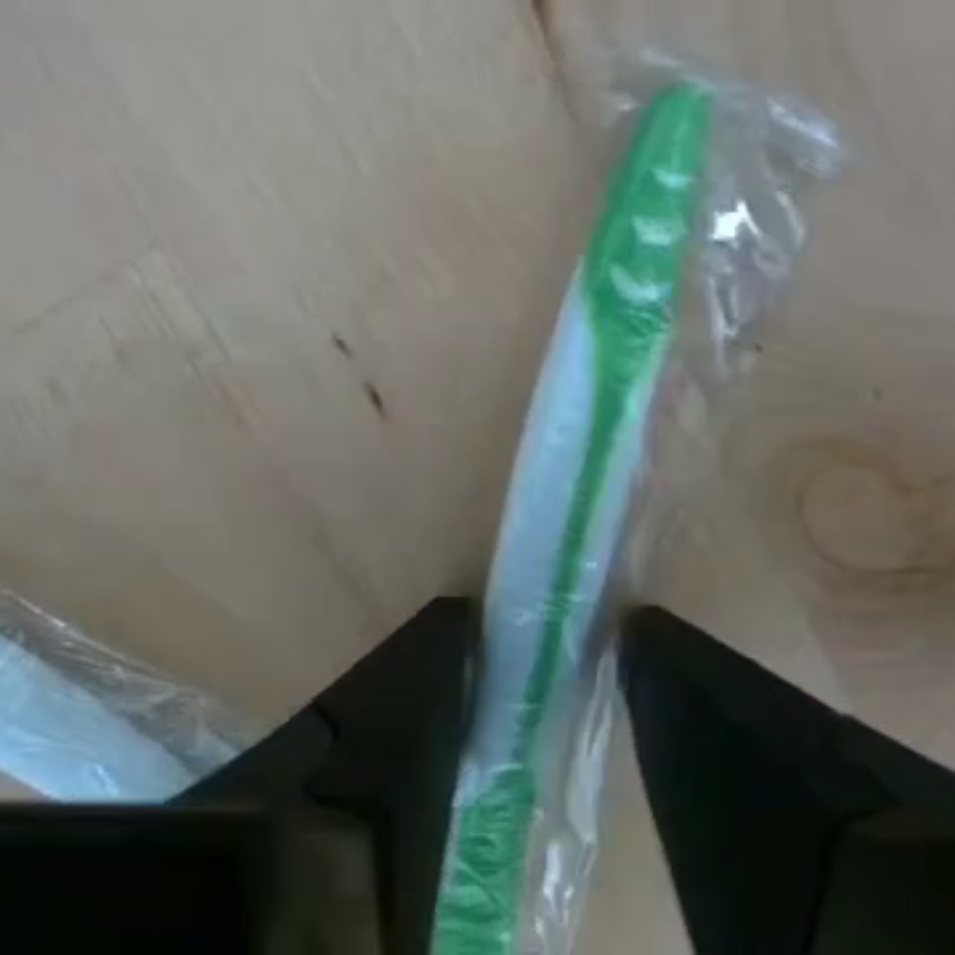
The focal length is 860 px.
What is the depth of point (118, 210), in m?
0.083
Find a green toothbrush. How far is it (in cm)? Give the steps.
Location: (579, 449)
Edge pixels: (507, 504), (618, 532)
Size in the image = √((618 - 507)² + (532 - 504)²) = 114 px
True size ≈ 1.1 cm
Depth = focal length × true size / size in the image = 860 × 1.1 / 114 = 8.3 cm
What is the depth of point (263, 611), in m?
0.096
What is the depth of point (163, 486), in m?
0.092
